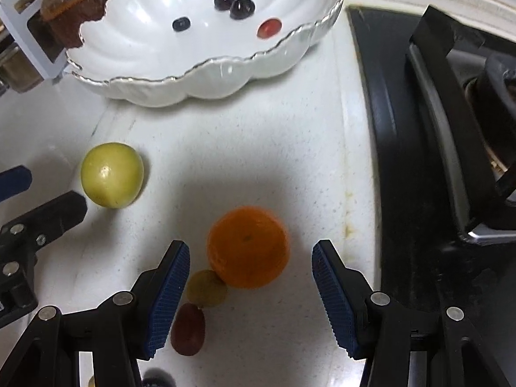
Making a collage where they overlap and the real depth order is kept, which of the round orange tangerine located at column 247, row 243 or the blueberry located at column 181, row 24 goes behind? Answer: The blueberry
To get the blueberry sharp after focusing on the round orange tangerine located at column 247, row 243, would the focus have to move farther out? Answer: Yes
